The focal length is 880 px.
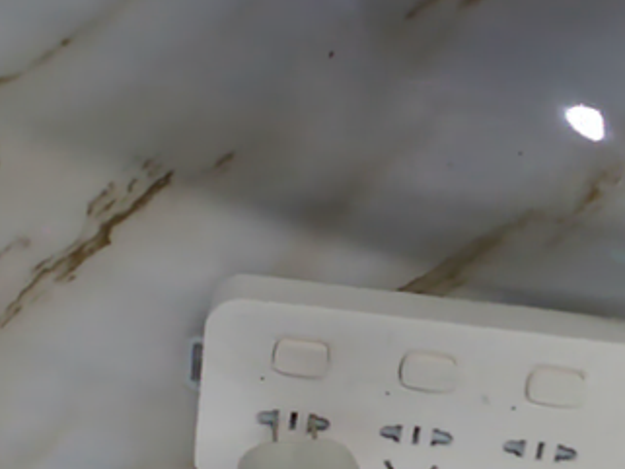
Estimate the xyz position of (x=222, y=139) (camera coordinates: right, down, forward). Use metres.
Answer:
(-0.030, -0.032, 0.296)

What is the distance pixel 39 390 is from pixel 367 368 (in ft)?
0.42

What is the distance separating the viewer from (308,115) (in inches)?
11.50

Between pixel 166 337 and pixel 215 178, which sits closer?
pixel 215 178

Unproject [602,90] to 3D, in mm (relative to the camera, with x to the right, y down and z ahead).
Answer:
(93, -46, 287)

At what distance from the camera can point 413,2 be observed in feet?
0.92

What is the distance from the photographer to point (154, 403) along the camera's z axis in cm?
33.0

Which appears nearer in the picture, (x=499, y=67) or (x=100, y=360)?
(x=499, y=67)

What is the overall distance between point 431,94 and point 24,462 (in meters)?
0.21

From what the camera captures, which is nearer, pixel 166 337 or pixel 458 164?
pixel 458 164

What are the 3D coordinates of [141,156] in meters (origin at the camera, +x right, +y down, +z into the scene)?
(-0.058, -0.026, 0.299)

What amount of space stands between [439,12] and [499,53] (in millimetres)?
23

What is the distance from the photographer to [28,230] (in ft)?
1.01

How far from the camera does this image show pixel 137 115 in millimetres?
294

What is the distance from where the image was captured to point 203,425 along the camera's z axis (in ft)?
0.98

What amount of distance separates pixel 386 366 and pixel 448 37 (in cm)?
10.8

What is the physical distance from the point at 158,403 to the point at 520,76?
17.5 centimetres

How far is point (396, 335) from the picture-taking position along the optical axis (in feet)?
0.94

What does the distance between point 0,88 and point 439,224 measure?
0.15 meters

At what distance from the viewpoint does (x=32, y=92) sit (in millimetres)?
293

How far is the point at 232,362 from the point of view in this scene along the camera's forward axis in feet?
0.95
